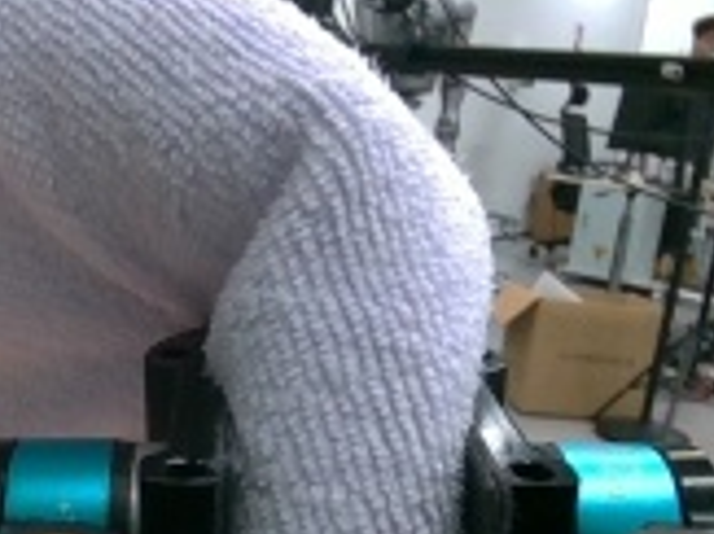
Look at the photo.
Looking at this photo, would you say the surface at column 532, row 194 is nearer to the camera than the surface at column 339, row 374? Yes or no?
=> No.
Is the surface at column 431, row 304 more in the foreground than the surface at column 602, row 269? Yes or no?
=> Yes.
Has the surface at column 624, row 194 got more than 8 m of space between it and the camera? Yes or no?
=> No.
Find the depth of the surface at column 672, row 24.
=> 5.16 m.
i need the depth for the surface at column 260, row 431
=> 0.08 m.
